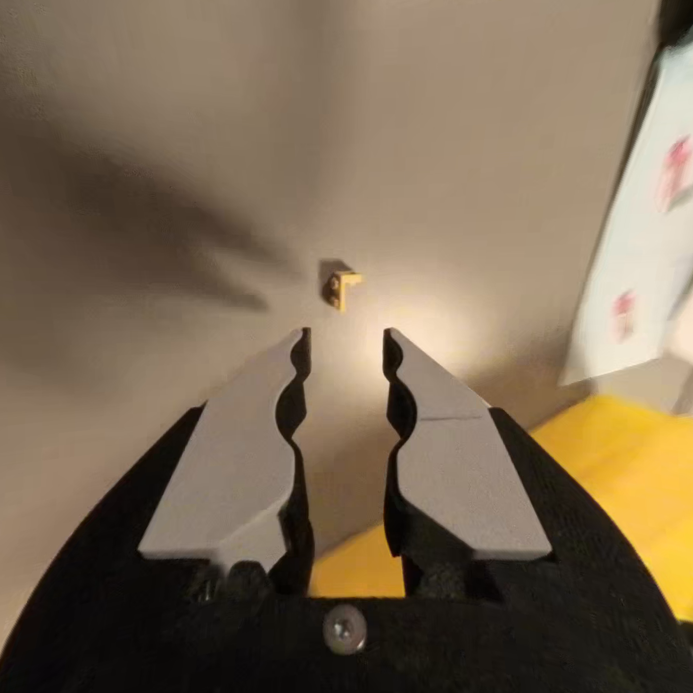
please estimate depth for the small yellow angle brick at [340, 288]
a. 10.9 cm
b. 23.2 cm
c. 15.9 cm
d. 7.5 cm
c. 15.9 cm
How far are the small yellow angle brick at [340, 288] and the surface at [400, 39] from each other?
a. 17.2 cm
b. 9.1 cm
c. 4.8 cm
b. 9.1 cm
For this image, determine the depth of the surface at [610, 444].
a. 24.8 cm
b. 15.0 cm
a. 24.8 cm
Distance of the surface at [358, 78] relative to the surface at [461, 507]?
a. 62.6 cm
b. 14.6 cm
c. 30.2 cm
b. 14.6 cm
